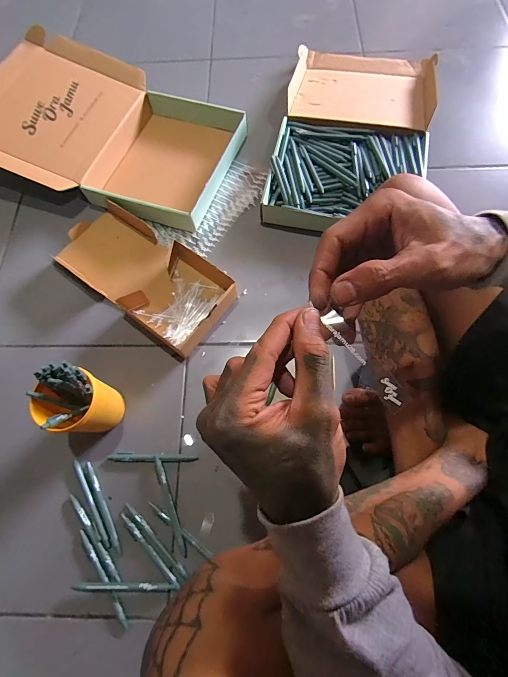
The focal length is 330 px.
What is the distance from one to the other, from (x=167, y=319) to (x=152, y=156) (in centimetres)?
37.2

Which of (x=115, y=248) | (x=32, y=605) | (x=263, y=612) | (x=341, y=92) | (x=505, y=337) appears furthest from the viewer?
(x=341, y=92)

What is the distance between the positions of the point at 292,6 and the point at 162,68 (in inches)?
17.92

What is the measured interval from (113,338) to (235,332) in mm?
223

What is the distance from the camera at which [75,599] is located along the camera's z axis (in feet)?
1.49

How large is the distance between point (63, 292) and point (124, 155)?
317 mm

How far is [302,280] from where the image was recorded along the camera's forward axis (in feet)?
2.07

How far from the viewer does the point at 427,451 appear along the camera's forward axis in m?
0.41

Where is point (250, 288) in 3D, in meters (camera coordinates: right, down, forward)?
(-0.007, -0.095, 0.624)

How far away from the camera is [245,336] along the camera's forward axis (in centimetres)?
60.2

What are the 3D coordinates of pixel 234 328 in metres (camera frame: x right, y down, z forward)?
(-0.036, -0.018, 0.604)

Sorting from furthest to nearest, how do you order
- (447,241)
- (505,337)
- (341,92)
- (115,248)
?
1. (341,92)
2. (115,248)
3. (505,337)
4. (447,241)

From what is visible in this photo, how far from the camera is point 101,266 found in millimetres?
633

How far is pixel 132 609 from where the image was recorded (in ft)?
1.48

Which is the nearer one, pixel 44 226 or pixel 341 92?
pixel 44 226

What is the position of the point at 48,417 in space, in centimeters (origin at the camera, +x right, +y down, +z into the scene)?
(-27.7, 10.6, 44.0)

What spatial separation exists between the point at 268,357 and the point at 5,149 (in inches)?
30.32

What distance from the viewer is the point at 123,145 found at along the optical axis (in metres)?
0.69

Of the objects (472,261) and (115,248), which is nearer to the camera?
(472,261)

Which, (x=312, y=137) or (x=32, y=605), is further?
(x=312, y=137)

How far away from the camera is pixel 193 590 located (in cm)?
24.5

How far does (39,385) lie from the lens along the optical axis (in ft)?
1.48

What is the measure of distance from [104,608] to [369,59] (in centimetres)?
121.7
